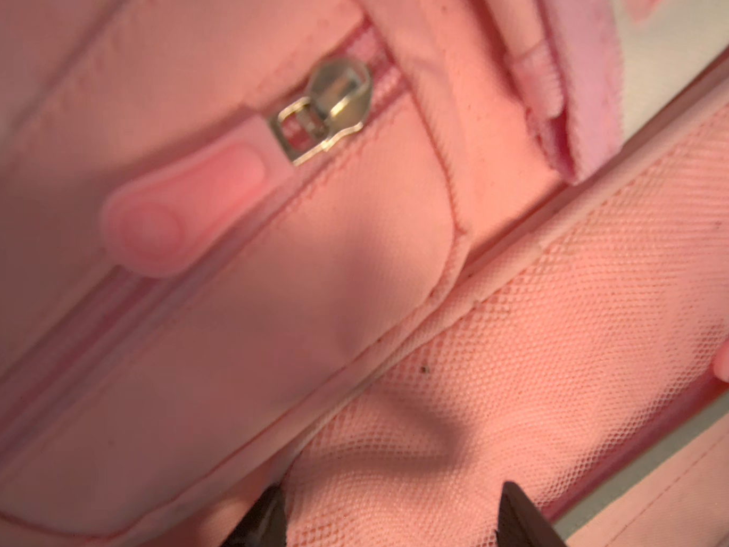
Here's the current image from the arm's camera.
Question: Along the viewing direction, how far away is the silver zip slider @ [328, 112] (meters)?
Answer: 0.06 meters.

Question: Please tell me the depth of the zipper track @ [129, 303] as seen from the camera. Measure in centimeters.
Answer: 7 centimeters.

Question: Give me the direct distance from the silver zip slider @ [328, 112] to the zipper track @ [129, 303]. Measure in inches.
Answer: 2 inches.

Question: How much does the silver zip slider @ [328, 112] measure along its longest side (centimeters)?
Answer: 2 centimeters.

